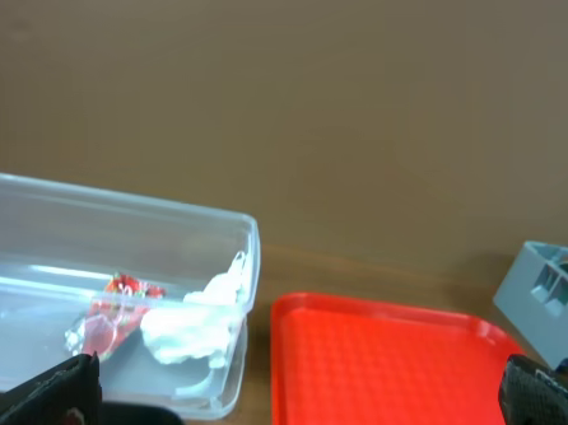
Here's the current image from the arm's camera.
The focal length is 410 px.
Prompt: What is the remaining forward travel for the fingers to reach the red tray located at (x=389, y=368)? No need to be exact. Tell me briefly.
Response: 25 cm.

Prompt: How far apart sideways are the gripper tips and the red tray located at (x=389, y=368), and in what direction? No need to be exact. Tell me briefly.
Response: Just about 9 cm to the right.

